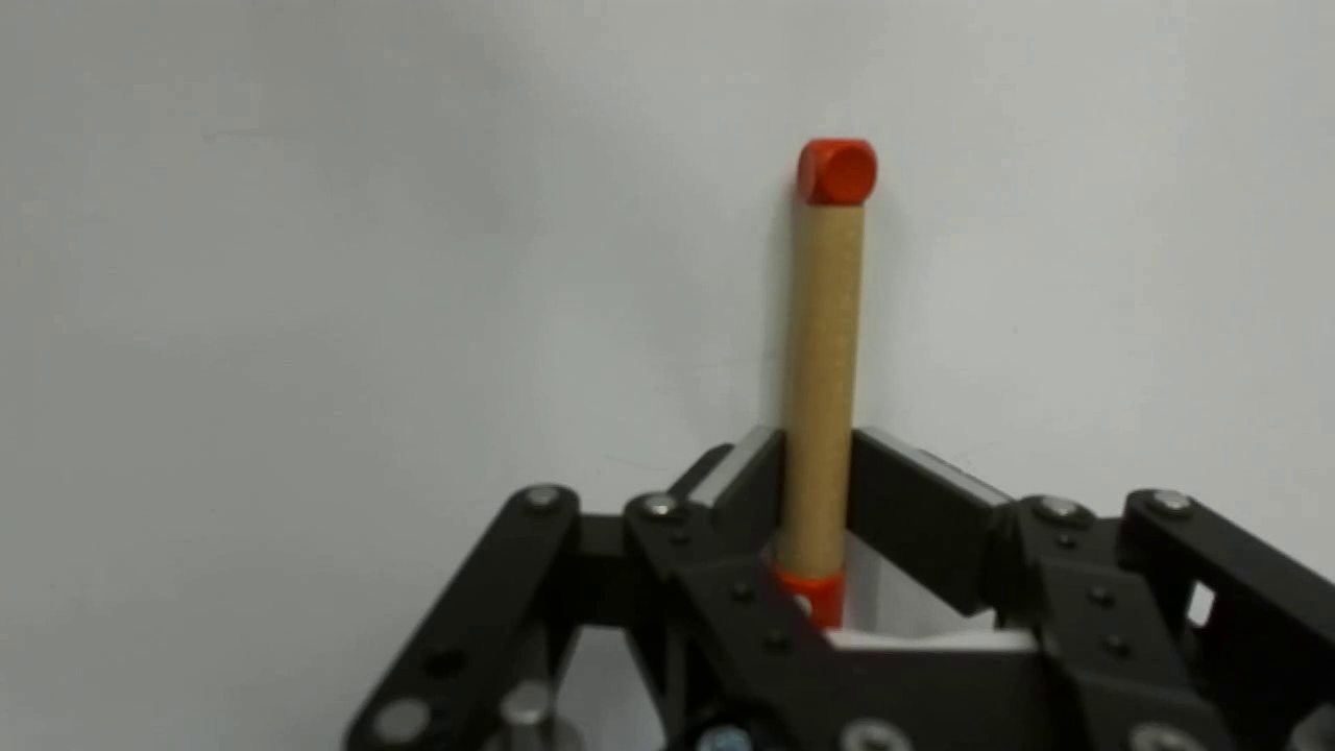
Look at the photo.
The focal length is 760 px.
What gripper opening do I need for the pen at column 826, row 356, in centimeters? 1.3 cm.
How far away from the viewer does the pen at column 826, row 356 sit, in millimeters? 146 mm.
